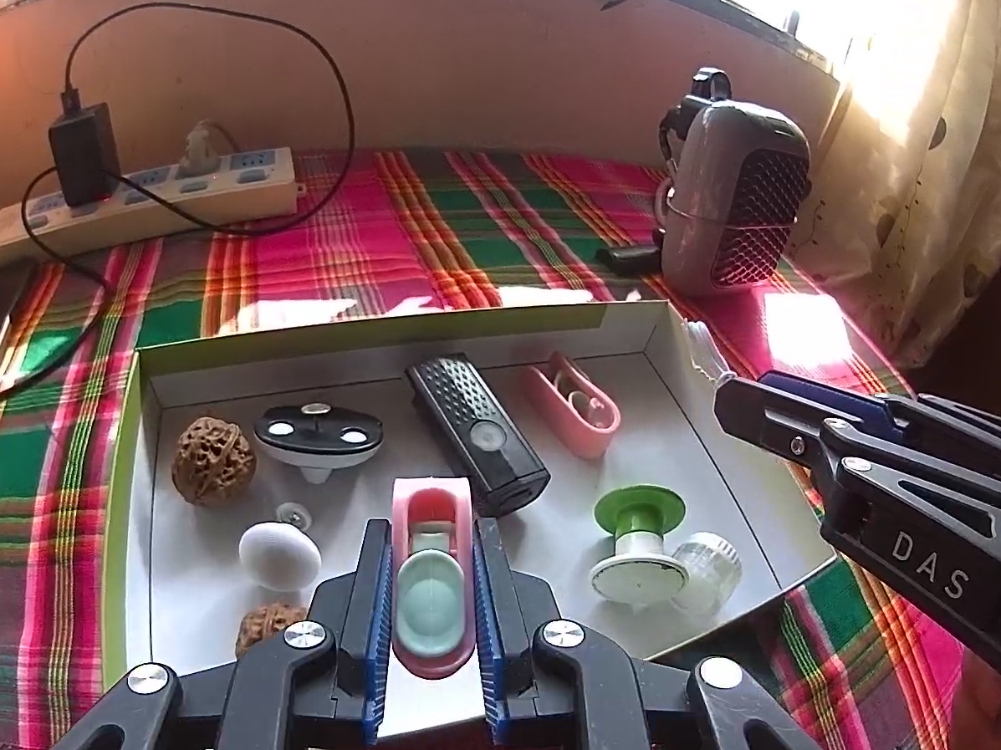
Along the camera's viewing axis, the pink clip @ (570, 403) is 8 inches out.
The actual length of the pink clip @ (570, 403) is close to 2 inches.
